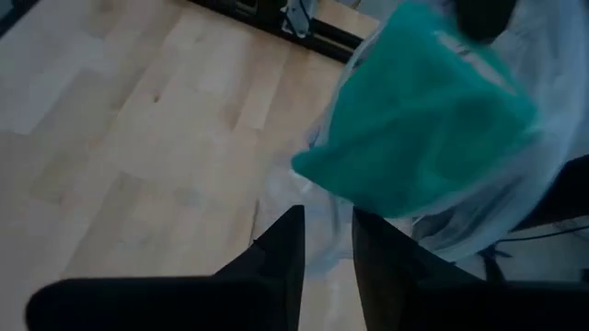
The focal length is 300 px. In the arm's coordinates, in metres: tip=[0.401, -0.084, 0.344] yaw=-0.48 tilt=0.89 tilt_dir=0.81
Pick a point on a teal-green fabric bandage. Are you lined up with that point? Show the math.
Teal-green fabric bandage: pixel (413, 129)
Where the gripper would land if it went straight down: (324, 217)
Gap right in the image ≈ 0.013 m
Gap up in the image ≈ 0.017 m
Image right, in the arm's axes = (cos(yaw), sin(yaw)) = (cos(-0.48), sin(-0.48)) = (0.887, -0.462)
Image up, in the arm's axes = (-sin(yaw), cos(yaw)) = (0.462, 0.887)
Move = gap right × image right + gap up × image up = 0.013 × (0.887, -0.462) + 0.017 × (0.462, 0.887) = (0.019, 0.009) m
Target = tip + move = (0.401, -0.084) + (0.019, 0.009) = (0.420, -0.075) m
Distance to move = √(0.019² + 0.009²) = 0.021 m
Lined up (within 0.02 m)? 0.021 ≥ 0.02, so no
